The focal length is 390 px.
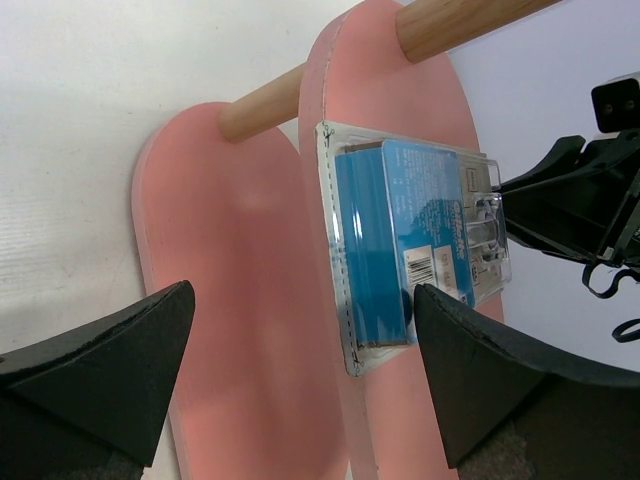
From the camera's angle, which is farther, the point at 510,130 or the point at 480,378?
the point at 510,130

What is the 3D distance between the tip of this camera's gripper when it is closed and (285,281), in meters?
0.216

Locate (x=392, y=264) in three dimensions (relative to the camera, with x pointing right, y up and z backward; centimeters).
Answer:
(2.8, -0.8, -14.9)

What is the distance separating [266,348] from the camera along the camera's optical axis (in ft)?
1.111

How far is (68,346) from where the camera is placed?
8.4 centimetres

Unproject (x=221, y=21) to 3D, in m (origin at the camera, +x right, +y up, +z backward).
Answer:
(-0.091, 0.211, -0.368)

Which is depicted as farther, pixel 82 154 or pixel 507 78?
pixel 507 78

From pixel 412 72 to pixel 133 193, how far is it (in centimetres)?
20.1

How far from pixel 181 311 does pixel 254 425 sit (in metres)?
0.224

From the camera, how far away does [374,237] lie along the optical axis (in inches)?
5.94

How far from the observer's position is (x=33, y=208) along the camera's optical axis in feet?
0.799

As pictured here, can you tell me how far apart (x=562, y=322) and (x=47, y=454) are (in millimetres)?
857

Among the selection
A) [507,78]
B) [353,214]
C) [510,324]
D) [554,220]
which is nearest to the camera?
[353,214]

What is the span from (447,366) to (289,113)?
0.218 metres

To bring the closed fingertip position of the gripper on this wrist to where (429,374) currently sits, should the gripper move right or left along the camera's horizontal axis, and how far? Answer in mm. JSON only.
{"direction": "right", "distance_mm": 42}

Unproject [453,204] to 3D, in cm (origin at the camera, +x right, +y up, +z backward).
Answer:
(6.7, 2.0, -19.4)

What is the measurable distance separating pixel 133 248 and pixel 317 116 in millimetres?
193

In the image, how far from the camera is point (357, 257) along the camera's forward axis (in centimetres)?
15.4

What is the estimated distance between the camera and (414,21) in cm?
20.3

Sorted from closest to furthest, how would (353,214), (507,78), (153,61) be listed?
(353,214), (153,61), (507,78)

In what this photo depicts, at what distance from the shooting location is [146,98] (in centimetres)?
30.6

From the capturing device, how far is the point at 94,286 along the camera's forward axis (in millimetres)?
265

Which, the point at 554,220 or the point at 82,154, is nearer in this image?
the point at 82,154

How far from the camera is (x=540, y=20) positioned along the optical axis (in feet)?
2.285

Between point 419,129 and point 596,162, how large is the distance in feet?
0.522

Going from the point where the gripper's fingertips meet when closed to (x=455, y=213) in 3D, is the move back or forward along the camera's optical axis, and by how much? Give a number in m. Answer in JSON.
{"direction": "forward", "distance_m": 0.045}

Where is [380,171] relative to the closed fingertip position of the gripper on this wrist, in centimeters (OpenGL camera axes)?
(2.9, 4.5, 0.0)
